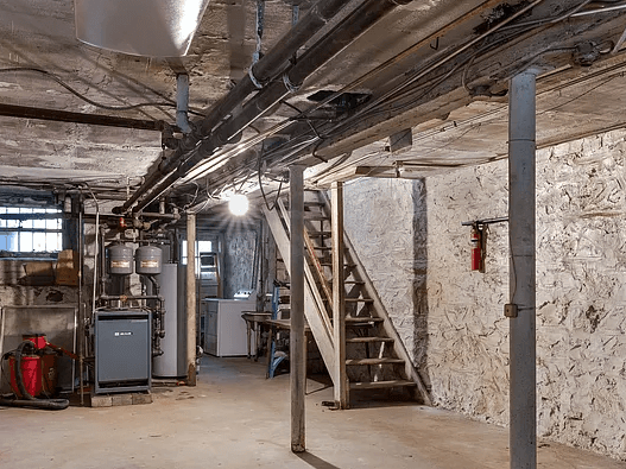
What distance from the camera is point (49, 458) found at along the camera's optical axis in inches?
163

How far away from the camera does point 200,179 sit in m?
5.42

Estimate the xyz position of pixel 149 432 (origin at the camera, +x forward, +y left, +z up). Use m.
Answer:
(4.84, 1.28, -1.56)

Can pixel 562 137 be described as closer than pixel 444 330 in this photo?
Yes

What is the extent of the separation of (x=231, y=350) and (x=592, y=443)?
6383mm

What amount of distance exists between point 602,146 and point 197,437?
3497 mm

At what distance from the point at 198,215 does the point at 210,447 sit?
6.33 m

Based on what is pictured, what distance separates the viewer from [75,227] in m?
7.17

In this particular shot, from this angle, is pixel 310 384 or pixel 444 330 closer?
pixel 444 330

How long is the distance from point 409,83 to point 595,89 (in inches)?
40.3

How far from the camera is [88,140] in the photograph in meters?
4.47

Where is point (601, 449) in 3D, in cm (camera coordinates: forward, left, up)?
(404, -190, -142)

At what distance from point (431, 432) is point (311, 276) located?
6.85 ft

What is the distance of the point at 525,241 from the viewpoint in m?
2.37

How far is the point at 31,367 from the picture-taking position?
20.2 ft

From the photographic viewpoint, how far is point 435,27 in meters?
2.57

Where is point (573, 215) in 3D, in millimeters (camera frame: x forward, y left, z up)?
(4307, -1783, 120)

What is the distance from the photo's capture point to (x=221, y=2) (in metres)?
2.28

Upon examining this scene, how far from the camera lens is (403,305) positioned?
5.99m

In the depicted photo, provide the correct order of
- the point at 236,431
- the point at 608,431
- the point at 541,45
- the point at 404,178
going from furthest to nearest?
the point at 404,178
the point at 236,431
the point at 608,431
the point at 541,45

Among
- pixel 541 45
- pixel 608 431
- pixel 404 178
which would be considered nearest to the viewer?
pixel 541 45

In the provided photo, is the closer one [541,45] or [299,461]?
[541,45]

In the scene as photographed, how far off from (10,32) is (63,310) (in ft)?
16.5
